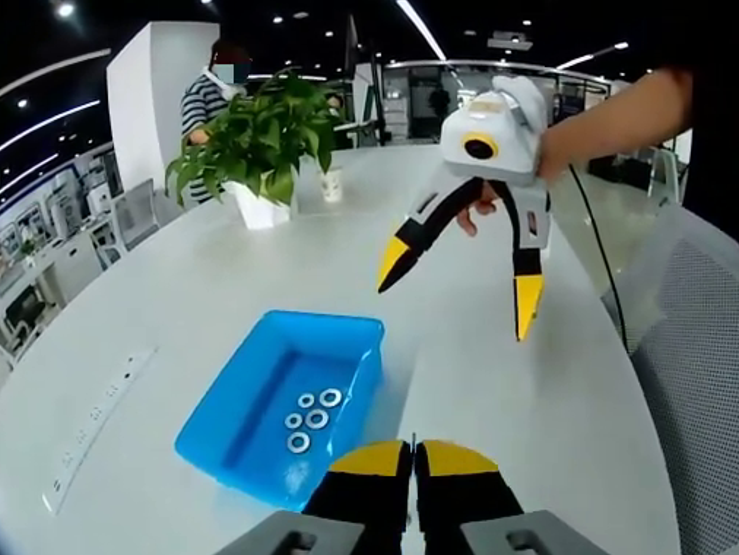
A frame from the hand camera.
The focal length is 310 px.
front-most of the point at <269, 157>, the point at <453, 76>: the point at <269, 157>
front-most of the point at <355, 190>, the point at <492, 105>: the point at <492, 105>
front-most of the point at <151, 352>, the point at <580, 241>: the point at <151, 352>
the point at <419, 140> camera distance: 545.5 centimetres
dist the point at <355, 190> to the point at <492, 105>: 68.1 centimetres
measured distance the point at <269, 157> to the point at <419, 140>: 557.2 centimetres
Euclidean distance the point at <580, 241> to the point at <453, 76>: 464.4 centimetres
